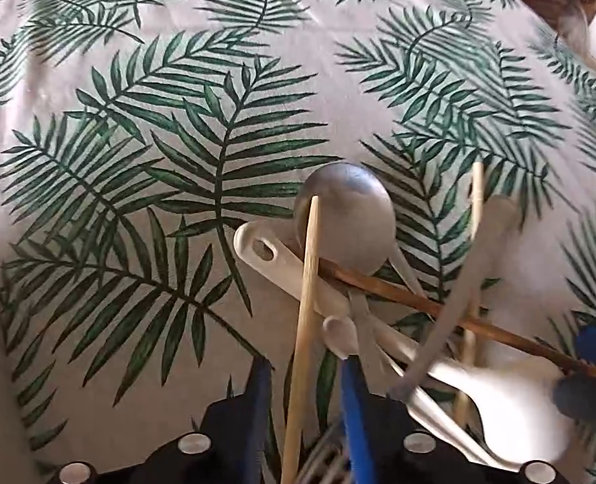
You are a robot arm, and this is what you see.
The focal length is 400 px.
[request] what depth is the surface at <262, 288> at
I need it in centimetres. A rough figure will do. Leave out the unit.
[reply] 16
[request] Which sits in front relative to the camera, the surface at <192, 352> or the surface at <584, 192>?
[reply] surface at <192, 352>
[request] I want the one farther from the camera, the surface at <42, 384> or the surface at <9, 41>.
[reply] surface at <9, 41>
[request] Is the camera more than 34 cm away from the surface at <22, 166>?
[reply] no
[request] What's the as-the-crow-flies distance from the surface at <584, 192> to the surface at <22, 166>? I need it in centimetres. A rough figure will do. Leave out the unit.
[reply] 33
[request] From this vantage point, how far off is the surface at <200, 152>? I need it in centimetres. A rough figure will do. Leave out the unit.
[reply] 18
